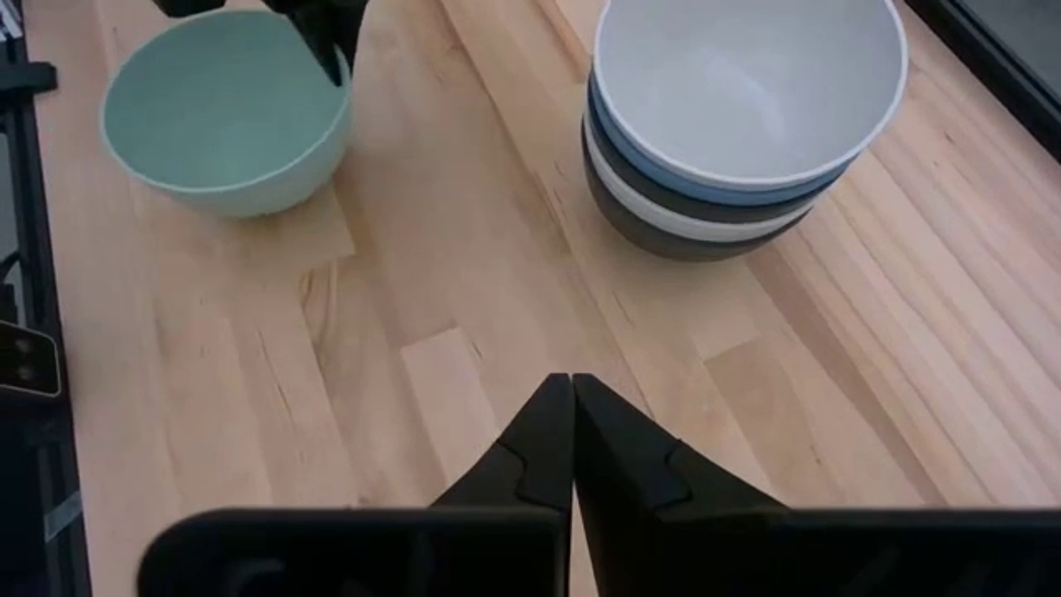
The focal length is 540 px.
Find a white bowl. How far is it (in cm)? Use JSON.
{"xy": [750, 83], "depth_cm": 32.0}
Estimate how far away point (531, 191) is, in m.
0.397
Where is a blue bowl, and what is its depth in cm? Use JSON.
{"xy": [708, 193], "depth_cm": 25.9}
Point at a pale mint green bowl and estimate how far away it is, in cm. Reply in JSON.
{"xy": [226, 108], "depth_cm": 36.5}
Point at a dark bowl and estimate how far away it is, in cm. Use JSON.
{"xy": [675, 247], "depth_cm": 31.4}
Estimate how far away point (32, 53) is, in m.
0.438
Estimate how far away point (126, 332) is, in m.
0.351
